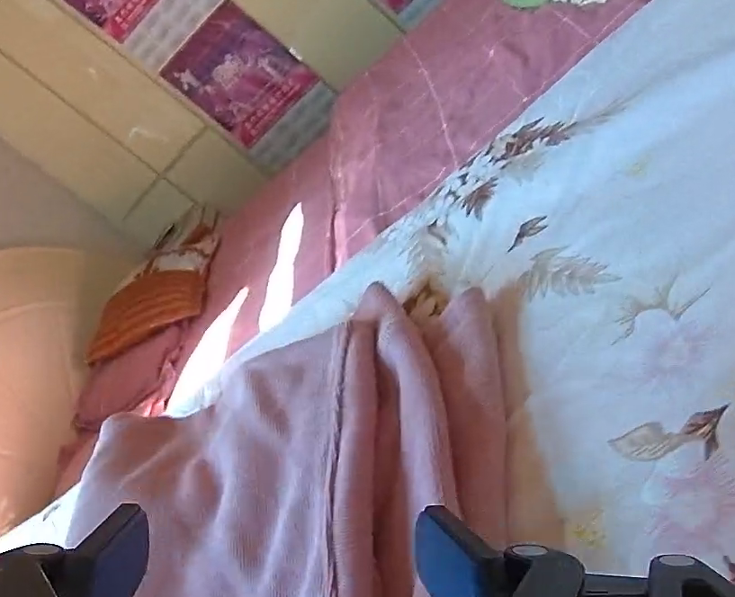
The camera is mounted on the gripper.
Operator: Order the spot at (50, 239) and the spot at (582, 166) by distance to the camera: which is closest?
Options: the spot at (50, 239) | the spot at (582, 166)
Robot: the spot at (582, 166)
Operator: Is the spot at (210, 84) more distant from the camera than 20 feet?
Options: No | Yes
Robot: No
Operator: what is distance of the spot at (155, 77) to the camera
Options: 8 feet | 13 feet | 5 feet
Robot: 8 feet
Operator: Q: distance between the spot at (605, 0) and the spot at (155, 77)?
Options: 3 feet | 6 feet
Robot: 6 feet
